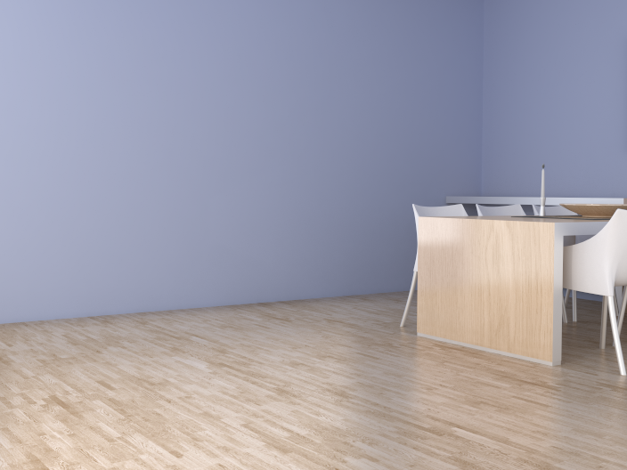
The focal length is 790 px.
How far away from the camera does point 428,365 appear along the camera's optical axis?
13.0ft

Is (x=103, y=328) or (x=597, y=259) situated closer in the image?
(x=597, y=259)

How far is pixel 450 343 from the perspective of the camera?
14.9ft

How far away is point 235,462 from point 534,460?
956mm

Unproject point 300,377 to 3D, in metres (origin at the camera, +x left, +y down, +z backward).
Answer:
(0.06, 0.66, -3.66)

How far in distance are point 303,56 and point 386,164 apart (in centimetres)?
121

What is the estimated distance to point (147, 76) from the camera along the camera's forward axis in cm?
553

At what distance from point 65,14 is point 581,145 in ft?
13.7

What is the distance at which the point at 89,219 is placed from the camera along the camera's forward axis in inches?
211

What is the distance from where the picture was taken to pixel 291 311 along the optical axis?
5.73m

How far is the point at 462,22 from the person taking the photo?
23.7ft

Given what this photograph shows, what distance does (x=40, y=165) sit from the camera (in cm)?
514

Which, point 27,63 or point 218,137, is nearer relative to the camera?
point 27,63

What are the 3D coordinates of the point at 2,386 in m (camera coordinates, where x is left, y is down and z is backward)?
(1.35, 0.66, -3.44)

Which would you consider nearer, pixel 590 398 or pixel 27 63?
pixel 590 398

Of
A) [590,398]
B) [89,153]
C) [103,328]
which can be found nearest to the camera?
[590,398]

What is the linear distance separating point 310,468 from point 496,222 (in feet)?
7.18

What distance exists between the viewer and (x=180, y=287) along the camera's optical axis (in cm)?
575

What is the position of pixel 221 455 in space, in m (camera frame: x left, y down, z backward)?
(0.30, 0.71, -2.58)

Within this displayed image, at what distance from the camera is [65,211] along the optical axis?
17.2ft

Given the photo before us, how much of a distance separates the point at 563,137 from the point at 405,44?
1.57 metres

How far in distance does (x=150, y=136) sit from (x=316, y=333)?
6.21 feet

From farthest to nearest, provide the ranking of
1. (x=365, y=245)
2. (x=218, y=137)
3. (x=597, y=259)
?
(x=365, y=245), (x=218, y=137), (x=597, y=259)
